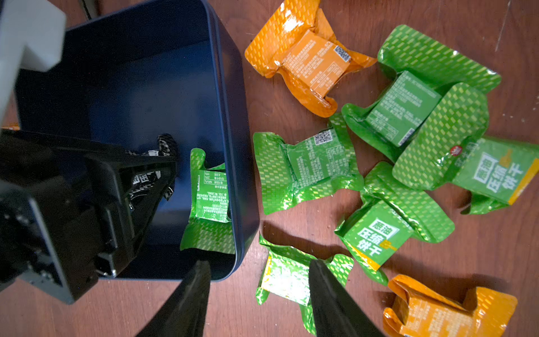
How much lateral travel brings the tool tip in line with the green cookie packet @ 208,234? Use a full sentence. The left/right gap between the gripper fingers and the green cookie packet @ 208,234 measures 4.8 centimetres to the left.
L/R offset to the orange packet @ 296,48 from the tips? Use a full sentence. Taken left-right from the claw, the orange packet @ 296,48 is located 2.5 centimetres to the right.
How far into the scene is the green cookie packet @ 208,234, counting from the camera? Use a full sentence. The camera sees the green cookie packet @ 208,234 at a depth of 16.4 centimetres.
How much approach distance remains between the fingertips and the orange packet @ 296,48? Use a full sentence. Looking down the gripper's axis, the fingertips are behind the orange packet @ 296,48 by 10.6 centimetres.
